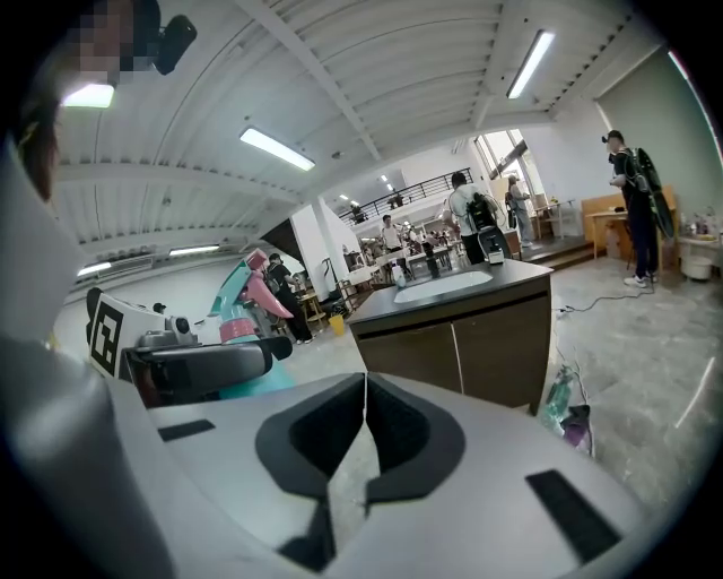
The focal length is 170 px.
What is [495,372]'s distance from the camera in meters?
0.56

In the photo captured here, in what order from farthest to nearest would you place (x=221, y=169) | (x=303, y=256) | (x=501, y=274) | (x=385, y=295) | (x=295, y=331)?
(x=303, y=256)
(x=295, y=331)
(x=221, y=169)
(x=385, y=295)
(x=501, y=274)

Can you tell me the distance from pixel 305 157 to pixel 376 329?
2.43 meters

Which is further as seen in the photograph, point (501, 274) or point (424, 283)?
point (424, 283)

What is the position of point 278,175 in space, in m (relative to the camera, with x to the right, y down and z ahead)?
(-1.490, -1.967, 2.478)

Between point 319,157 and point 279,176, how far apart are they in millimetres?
783

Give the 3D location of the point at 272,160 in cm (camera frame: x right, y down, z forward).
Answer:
(-137.4, -194.0, 203.5)

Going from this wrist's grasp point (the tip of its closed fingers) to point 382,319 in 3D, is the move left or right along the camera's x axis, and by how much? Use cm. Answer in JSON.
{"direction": "right", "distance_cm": 7.8}

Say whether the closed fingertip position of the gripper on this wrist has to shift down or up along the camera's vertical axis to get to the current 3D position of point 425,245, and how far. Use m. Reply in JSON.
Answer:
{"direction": "up", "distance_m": 0.294}

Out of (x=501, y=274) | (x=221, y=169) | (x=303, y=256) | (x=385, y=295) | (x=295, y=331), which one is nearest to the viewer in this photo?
(x=501, y=274)

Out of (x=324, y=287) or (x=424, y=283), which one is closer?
(x=424, y=283)

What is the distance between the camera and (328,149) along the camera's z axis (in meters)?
2.28

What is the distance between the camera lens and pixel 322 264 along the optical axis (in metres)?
4.37

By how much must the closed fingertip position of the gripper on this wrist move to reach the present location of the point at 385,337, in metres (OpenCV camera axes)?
(0.095, 0.143, 0.557)

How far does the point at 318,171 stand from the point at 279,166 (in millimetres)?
774

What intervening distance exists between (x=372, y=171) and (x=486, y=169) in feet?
17.51

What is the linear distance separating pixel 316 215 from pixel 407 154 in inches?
84.96

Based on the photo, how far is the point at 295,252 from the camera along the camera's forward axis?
508.0cm

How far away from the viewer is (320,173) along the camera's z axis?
2.90m

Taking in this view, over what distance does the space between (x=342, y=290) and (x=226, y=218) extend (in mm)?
3004

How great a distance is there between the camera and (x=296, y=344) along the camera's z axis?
2827 millimetres

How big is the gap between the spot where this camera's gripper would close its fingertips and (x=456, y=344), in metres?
0.62

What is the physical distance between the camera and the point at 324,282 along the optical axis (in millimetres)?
4361

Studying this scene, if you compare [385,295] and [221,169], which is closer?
[385,295]

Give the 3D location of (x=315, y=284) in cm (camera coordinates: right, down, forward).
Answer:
(-119.9, -10.1, 415.7)

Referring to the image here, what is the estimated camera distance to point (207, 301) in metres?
3.69

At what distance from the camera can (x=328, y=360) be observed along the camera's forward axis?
6.393ft
